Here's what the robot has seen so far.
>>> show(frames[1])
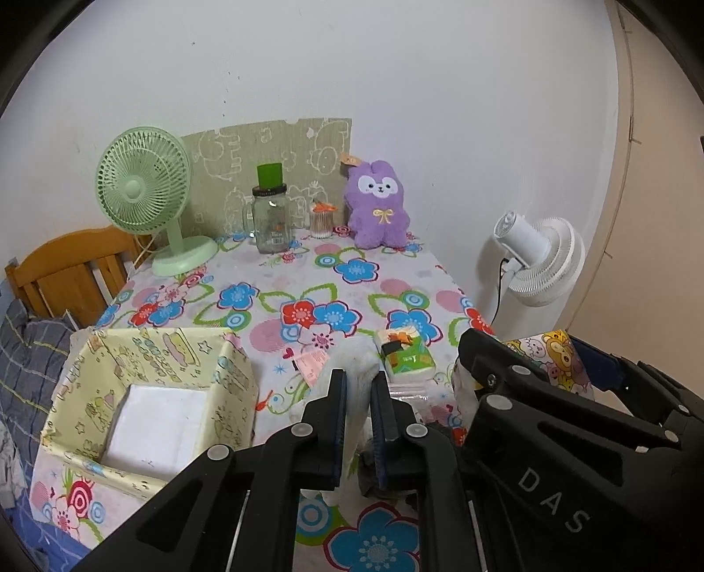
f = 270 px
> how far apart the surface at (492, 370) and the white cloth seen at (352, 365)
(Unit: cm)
About 5.8 centimetres.
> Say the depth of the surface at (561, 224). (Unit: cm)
About 57.6 centimetres.
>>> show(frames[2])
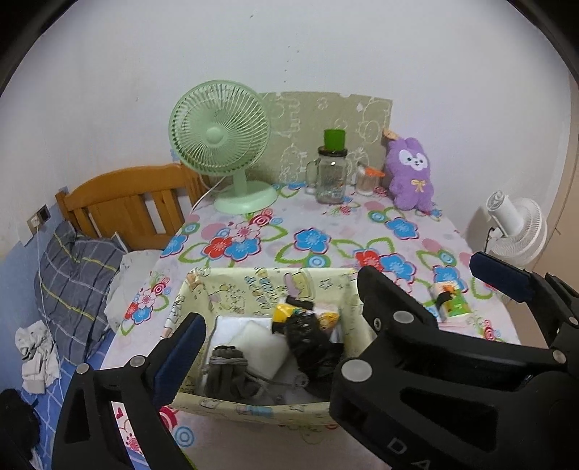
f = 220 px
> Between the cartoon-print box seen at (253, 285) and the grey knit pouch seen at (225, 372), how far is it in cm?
About 10.3 centimetres.
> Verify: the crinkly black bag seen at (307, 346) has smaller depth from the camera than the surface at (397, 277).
Yes.
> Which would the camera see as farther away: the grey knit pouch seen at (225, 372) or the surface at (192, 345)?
The grey knit pouch seen at (225, 372).
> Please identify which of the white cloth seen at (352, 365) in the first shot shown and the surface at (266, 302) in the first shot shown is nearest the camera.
The white cloth seen at (352, 365) in the first shot shown.
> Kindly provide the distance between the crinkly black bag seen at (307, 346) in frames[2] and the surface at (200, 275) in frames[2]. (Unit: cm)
About 14.5 centimetres.
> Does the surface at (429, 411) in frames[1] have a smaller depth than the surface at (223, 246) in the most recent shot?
Yes.
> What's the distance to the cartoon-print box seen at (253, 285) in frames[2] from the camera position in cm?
About 24.9 centimetres.
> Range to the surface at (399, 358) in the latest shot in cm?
About 5.2 centimetres.
